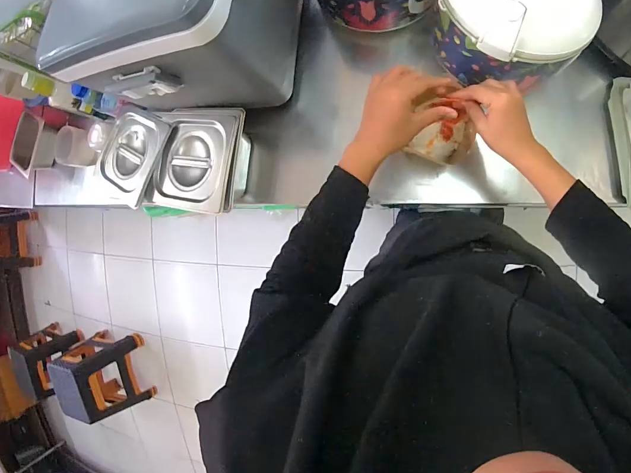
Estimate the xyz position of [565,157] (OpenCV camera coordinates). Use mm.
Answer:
(453, -143, 545)

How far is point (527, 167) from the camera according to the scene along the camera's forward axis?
1.248ft

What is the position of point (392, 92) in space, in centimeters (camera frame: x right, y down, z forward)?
(8.5, -16.8, 39.7)

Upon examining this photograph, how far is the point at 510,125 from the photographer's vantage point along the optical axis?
14.90 inches

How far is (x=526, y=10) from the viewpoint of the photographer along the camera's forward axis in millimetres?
329

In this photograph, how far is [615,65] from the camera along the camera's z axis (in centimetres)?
48.2

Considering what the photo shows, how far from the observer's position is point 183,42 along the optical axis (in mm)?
334

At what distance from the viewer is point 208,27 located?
333mm

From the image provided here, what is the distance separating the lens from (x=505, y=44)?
364 millimetres

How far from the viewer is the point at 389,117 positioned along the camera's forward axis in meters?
0.406

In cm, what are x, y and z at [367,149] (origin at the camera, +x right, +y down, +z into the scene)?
(6.1, -10.4, 43.0)

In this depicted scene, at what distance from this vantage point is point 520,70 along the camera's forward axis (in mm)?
421
